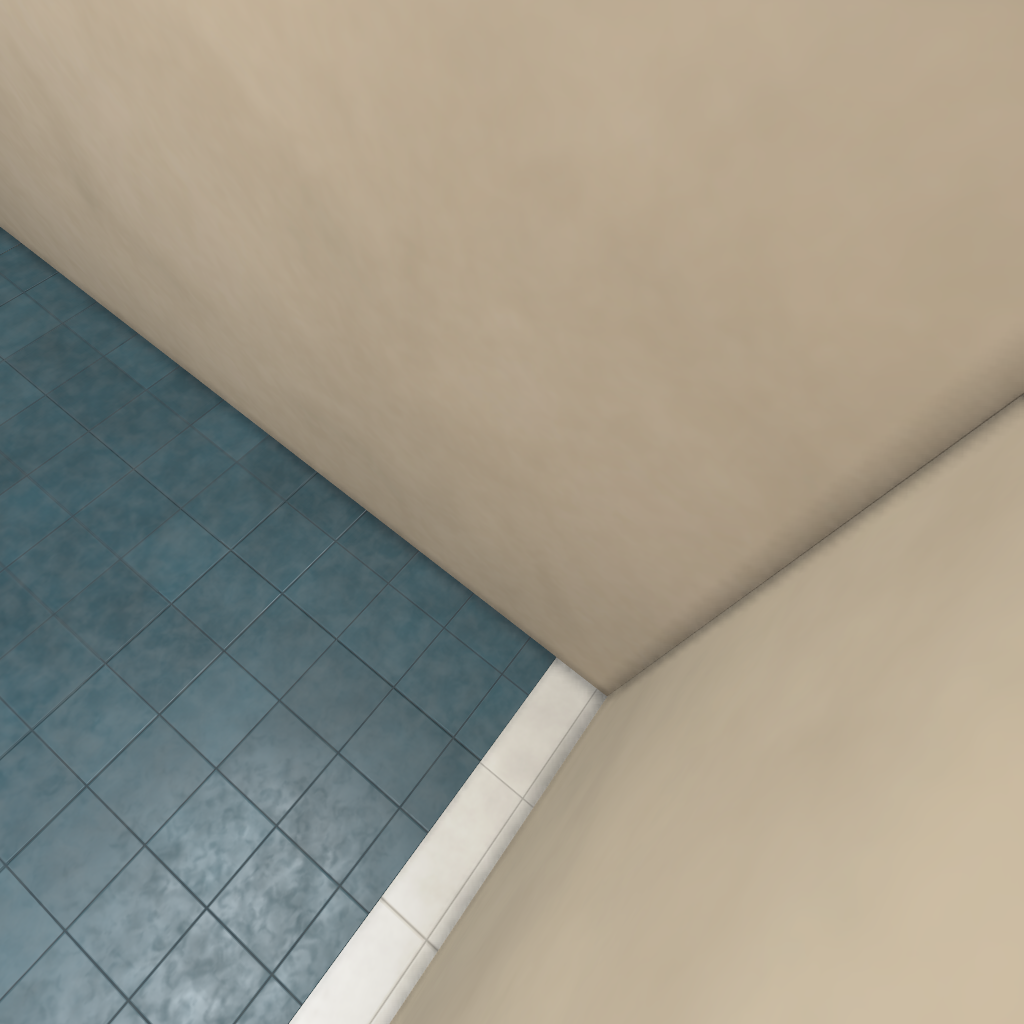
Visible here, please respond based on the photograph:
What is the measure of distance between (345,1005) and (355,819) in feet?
1.035

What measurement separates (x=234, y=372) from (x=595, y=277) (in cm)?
118.2

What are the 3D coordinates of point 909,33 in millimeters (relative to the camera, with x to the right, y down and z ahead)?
(208, -250, 320)

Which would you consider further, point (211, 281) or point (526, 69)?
point (211, 281)

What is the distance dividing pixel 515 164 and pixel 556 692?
1.182 metres

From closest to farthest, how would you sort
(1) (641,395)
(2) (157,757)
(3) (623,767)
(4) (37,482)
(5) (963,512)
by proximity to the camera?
(5) (963,512), (1) (641,395), (3) (623,767), (2) (157,757), (4) (37,482)

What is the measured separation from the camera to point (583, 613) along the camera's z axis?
1.179m

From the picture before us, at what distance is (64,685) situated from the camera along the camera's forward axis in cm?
135.3

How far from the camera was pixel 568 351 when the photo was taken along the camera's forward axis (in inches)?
26.19

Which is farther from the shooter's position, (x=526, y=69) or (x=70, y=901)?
(x=70, y=901)

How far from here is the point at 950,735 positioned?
0.250 meters

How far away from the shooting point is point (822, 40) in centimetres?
34.4

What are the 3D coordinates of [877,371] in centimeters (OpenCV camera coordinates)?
(27.6, -10.6, 46.2)

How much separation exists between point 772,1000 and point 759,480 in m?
0.467

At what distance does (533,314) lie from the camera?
2.158ft

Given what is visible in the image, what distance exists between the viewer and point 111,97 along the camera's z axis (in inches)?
35.23

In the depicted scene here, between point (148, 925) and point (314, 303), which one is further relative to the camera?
point (148, 925)

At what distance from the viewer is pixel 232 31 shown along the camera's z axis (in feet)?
2.089

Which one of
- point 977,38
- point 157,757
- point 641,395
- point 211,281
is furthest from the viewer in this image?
point 157,757

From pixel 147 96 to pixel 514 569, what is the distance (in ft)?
3.085

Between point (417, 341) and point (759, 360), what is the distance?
48.4 cm

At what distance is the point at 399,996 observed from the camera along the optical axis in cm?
117.3

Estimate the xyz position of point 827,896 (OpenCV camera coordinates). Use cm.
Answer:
(13.1, 15.9, 25.3)
